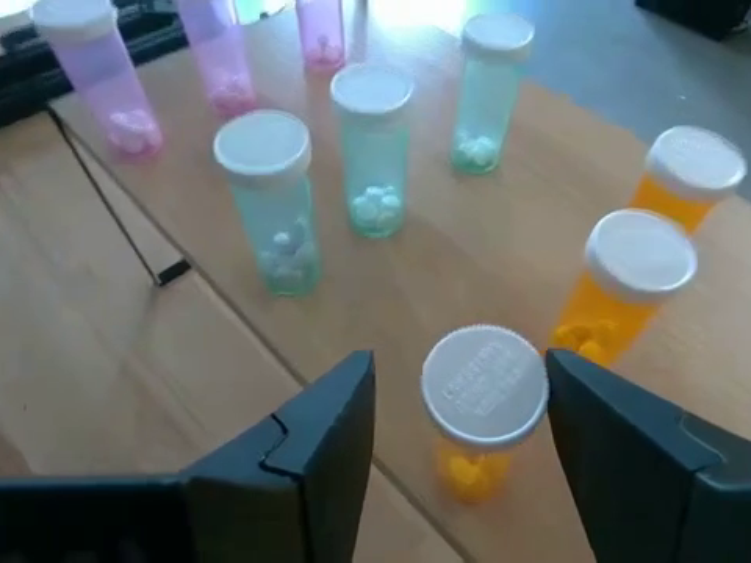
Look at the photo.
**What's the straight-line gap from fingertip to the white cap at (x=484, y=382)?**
10 mm

